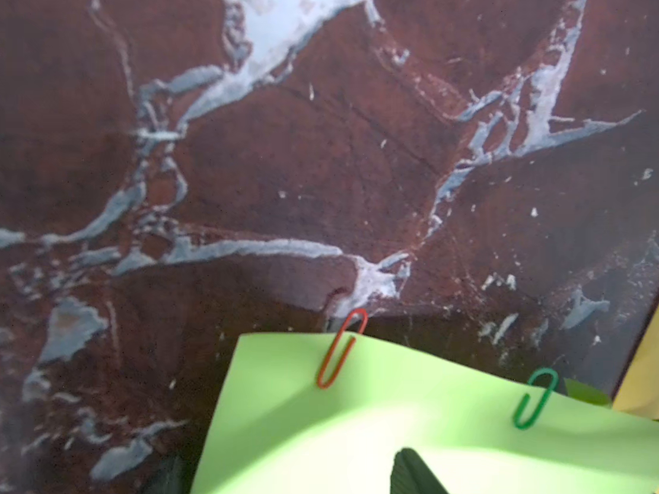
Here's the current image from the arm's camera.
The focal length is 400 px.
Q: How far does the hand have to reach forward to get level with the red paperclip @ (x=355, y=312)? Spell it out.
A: three centimetres
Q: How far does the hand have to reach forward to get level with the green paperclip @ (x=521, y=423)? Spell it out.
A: three centimetres
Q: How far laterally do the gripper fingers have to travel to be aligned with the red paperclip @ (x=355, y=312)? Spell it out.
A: right: two centimetres
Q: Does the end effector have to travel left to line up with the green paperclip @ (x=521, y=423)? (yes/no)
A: no
